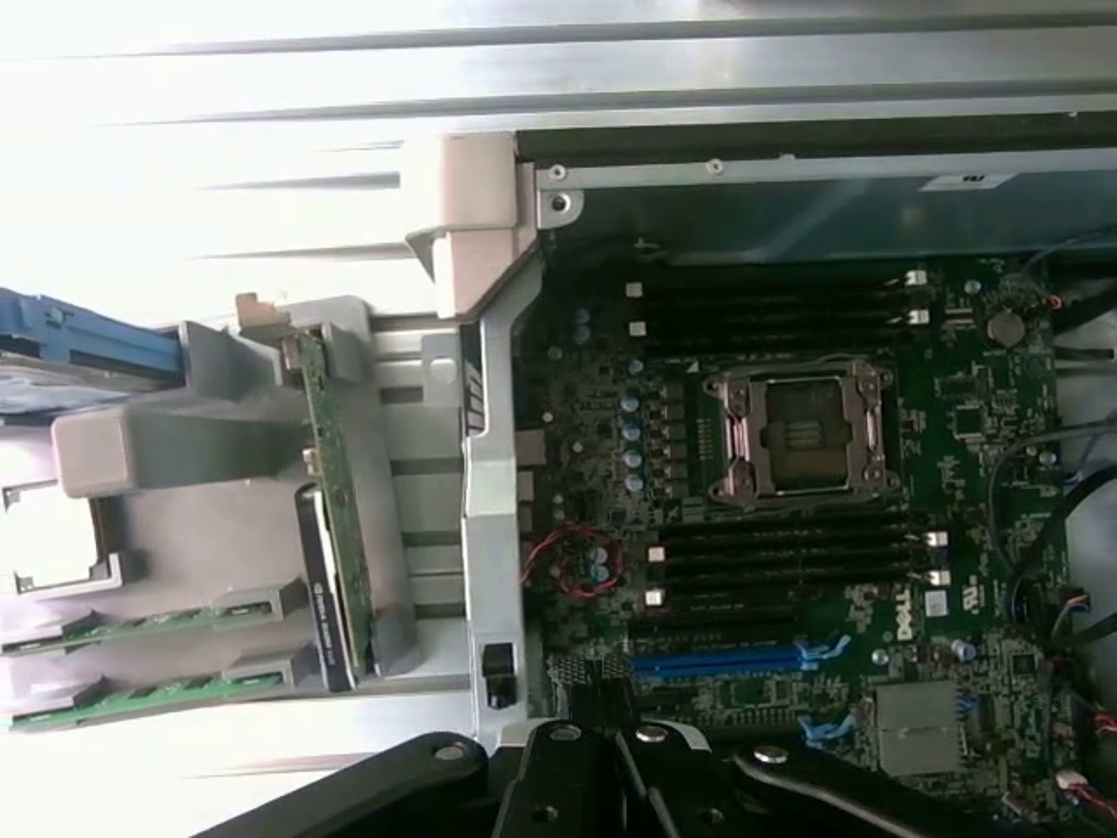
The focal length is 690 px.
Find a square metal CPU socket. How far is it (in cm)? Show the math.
Position in the image: (805, 435)
Edge pixels: (725, 439), (881, 429)
Apparent size = sqrt((881 - 725)**2 + (439 - 429)**2) = 156 px
Physical size ~ 8.4 cm
Depth = focal length * physical size / apparent size = 690 * 8.4 / 156 = 37.2 cm
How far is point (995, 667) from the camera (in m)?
0.366
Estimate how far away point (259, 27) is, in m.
0.385
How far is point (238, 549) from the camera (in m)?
0.367
